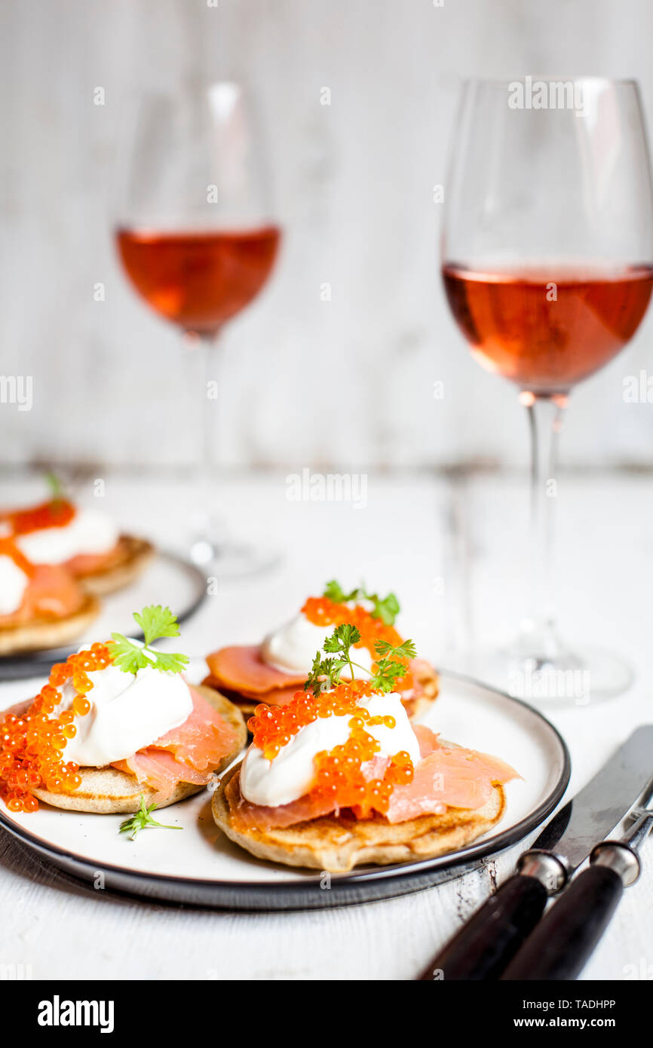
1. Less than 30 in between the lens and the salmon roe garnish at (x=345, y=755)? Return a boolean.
true
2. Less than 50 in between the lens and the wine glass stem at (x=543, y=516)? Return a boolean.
true
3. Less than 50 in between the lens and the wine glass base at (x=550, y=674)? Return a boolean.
true
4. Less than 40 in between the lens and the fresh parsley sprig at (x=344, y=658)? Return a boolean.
true
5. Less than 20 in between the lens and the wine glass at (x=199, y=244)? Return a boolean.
false
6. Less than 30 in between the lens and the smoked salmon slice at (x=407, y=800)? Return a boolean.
true
